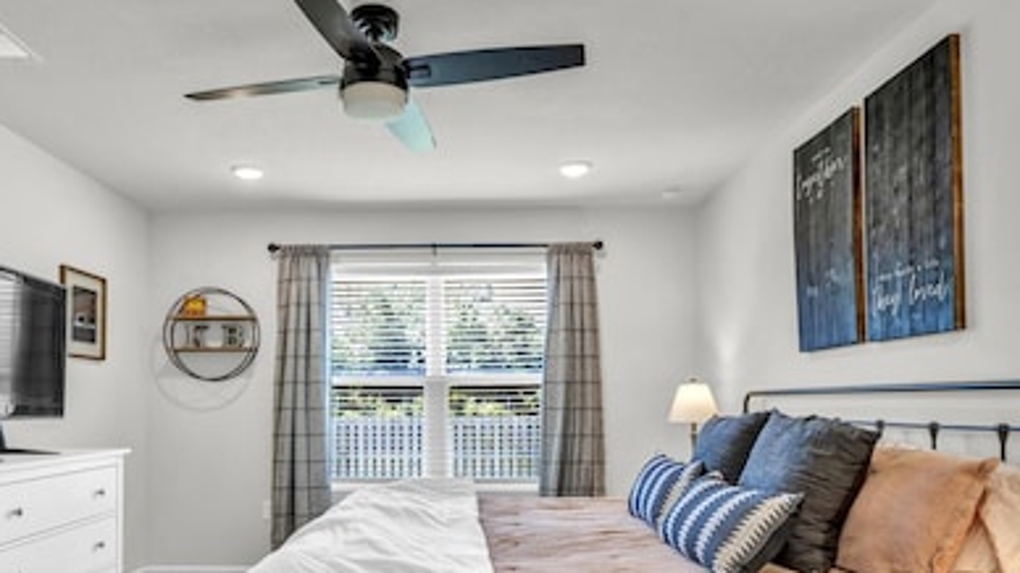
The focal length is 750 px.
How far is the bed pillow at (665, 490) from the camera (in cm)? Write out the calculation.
Edge pixels: (693, 460), (637, 519)
Actual size ≈ 32.5 cm
Size in pixels = √((693 - 637)² + (519 - 460)²) = 81 px
Depth = focal length · actual size / size in pixels = 750 · 32.5 / 81 = 300.9 cm
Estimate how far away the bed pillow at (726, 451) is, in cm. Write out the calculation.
Edge pixels: (766, 410), (731, 483)
Actual size ≈ 32.2 cm
Size in pixels = √((766 - 731)² + (483 - 410)²) = 81 px
Depth = focal length · actual size / size in pixels = 750 · 32.2 / 81 = 298.1 cm
